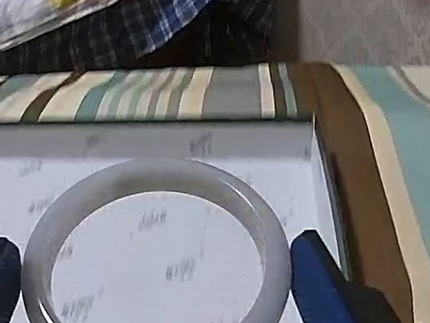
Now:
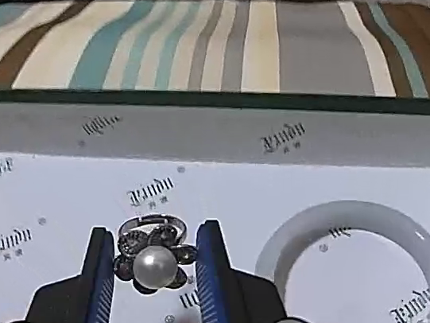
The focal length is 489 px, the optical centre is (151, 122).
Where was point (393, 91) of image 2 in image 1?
[274, 113]
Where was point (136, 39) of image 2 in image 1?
[115, 93]
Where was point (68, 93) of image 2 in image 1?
[75, 122]
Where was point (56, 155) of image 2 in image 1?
[67, 158]
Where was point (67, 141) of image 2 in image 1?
[74, 148]
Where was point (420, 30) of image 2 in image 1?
[310, 78]
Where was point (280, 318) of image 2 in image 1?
on the gripper
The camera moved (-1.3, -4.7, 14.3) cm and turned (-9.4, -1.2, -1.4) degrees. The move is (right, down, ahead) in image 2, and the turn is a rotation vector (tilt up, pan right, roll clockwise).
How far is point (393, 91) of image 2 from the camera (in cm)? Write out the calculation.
Same point in image 1: (274, 113)
Lens distortion: too large to triangulate
Depth ≈ 21.0 cm
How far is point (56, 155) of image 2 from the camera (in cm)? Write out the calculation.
Same point in image 1: (67, 158)
Lens distortion: small
Corrected for the turn = (67, 158) rotated by (9.4, 1.2, 1.4) degrees = (78, 76)
Disparity in y = 76 - 155 = -79 px
Pixels from centre = 76 - 122 = -46 px
Depth = (focal length * move down - pixels from centre * move ahead) / disparity = (489 * (-4.7) - (-46) * 14.3) / (-79) = (-2298.3 - (-657.8)) / (-79) = -1640.5 / (-79) = 20.8 cm
